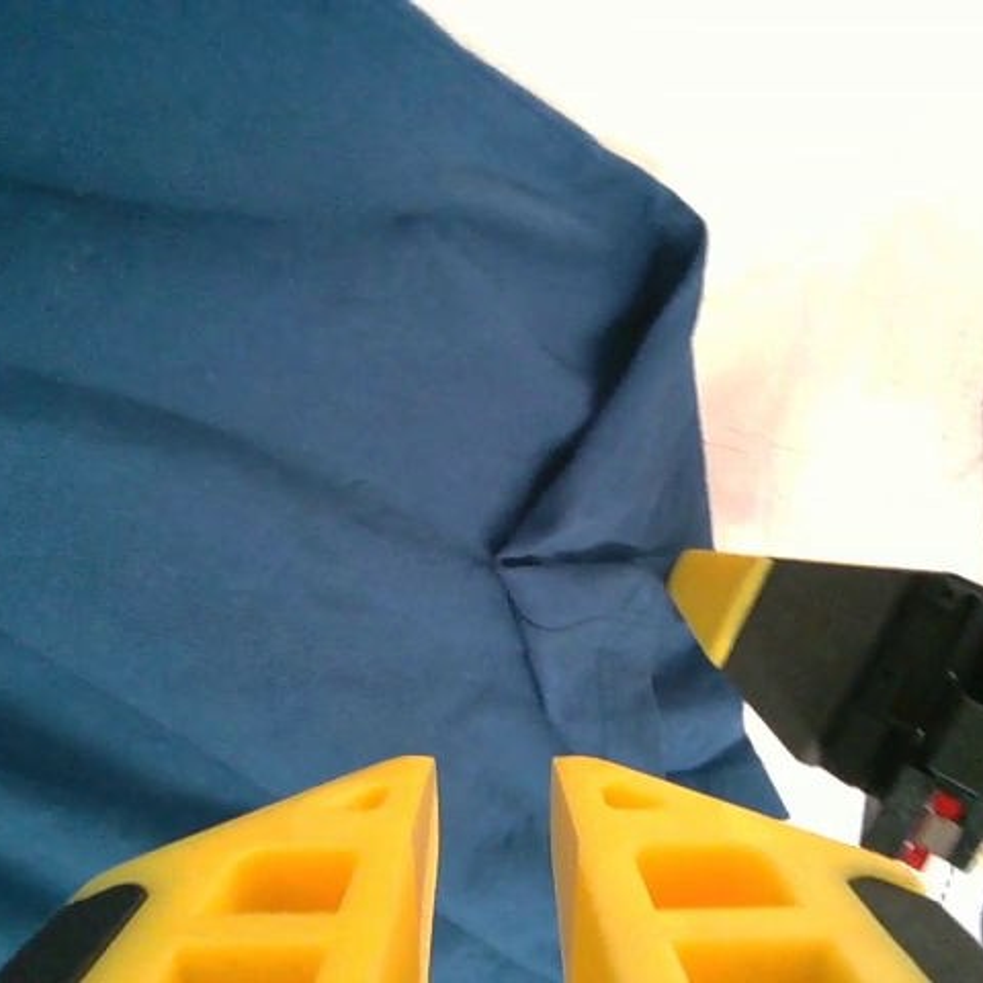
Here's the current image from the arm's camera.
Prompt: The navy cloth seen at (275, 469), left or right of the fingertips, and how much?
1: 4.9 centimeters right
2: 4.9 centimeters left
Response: 2

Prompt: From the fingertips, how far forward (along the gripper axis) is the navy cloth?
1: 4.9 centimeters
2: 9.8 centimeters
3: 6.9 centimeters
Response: 2

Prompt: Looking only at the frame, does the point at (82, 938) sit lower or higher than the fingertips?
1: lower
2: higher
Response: 1

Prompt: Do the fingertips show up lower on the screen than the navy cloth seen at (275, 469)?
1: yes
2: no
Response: 1

